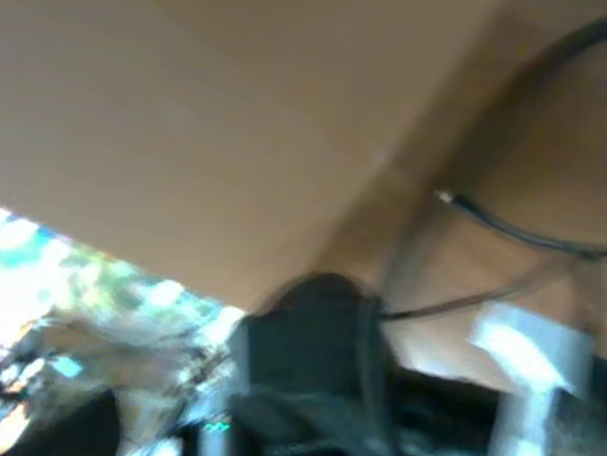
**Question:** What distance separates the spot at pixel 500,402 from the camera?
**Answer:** 0.223 metres

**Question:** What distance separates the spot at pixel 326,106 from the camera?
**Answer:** 0.881 metres

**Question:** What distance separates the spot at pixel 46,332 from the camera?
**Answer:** 2.386 metres

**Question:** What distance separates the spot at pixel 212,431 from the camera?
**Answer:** 0.263 metres

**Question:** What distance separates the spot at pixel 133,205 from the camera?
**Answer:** 0.828 metres

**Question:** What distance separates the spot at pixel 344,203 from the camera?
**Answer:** 0.981 metres

